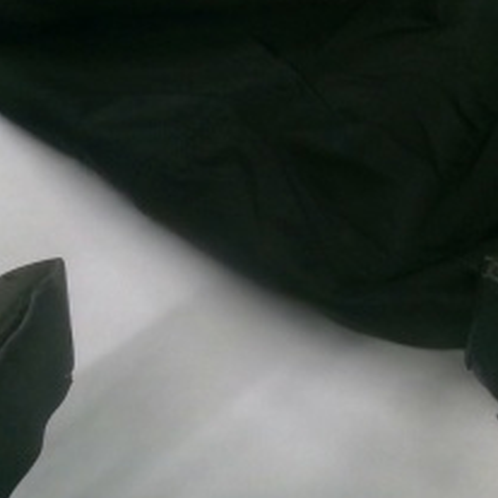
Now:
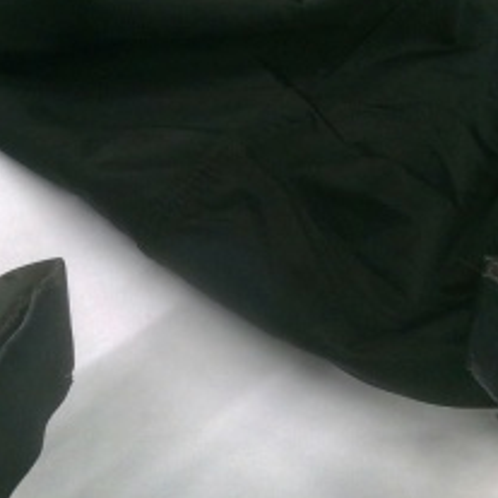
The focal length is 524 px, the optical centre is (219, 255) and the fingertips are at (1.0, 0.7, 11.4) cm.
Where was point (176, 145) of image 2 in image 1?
[171, 111]
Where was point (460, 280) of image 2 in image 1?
[440, 241]
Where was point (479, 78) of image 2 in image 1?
[459, 52]
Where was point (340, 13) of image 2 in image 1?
out of view
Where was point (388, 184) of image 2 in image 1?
[373, 148]
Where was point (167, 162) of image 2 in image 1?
[162, 127]
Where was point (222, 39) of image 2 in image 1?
[215, 15]
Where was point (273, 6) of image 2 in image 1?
out of view
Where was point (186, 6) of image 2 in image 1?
out of view
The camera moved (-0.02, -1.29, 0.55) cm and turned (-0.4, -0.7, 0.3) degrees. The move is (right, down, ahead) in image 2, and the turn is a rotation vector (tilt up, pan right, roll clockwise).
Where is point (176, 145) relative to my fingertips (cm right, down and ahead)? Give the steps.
In image 1: (171, 111)
Lens distortion: small
Corrected for the turn = (171, 111) rotated by (0.4, 0.7, -0.3) degrees = (177, 107)
Disparity in y = 107 - 145 = -38 px
Pixels from centre = 107 - 255 = -148 px
Depth = (focal length * move down - pixels from centre * move ahead) / disparity = (524 * (-1.29) - (-148) * 0.55) / (-38) = (-675.96 - (-81.4)) / (-38) = -594.56 / (-38) = 15.6 cm
Right of the camera = (x - centre x) * depth / focal length = (176 - 219) * 15.6 / 524 = -1.3 cm
Down from the camera = (y - centre y) * depth / focal length = (145 - 255) * 15.6 / 524 = -3.3 cm
From the fingertips = (right, down, depth) - fingertips = (-1.3, -3.3, 15.6) - (1.0, 0.7, 11.4) = (-2.3, -4.0, 4.2) cm
Between the fingers? no
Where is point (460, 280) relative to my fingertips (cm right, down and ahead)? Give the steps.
In image 1: (440, 241)
Lens distortion: small
Corrected for the turn = (440, 241) rotated by (0.4, 0.7, -0.3) degrees = (448, 236)
Disparity in y = 236 - 280 = -44 px
Pixels from centre = 236 - 255 = -19 px
Depth = (focal length * move down - pixels from centre * move ahead) / disparity = (524 * (-1.29) - (-19) * 0.55) / (-44) = (-675.96 - (-10.45)) / (-44) = -665.51 / (-44) = 15.1 cm
Right of the camera = (x - centre x) * depth / focal length = (460 - 219) * 15.1 / 524 = 6.9 cm
Down from the camera = (y - centre y) * depth / focal length = (280 - 255) * 15.1 / 524 = 0.7 cm
From the fingertips = (right, down, depth) - fingertips = (6.9, 0.7, 15.1) - (1.0, 0.7, 11.4) = (5.9, 0.0, 3.7) cm
Between the fingers? no
